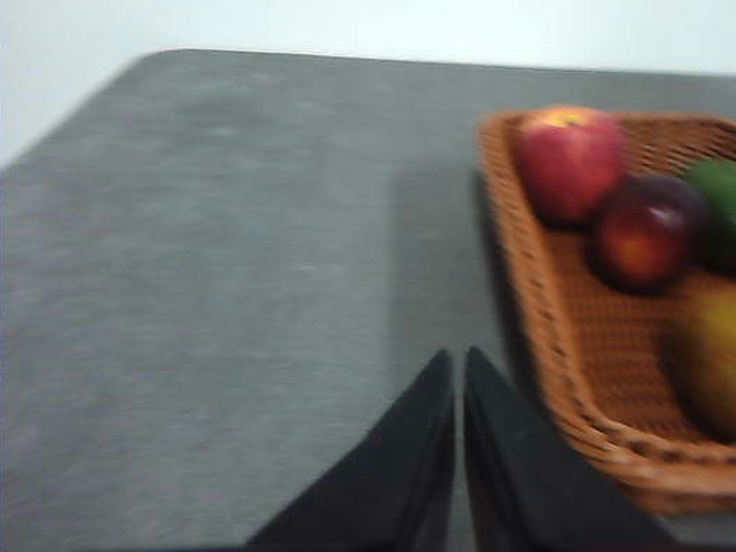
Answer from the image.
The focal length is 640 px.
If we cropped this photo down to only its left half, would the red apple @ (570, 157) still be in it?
No.
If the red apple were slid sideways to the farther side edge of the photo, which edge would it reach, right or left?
Left.
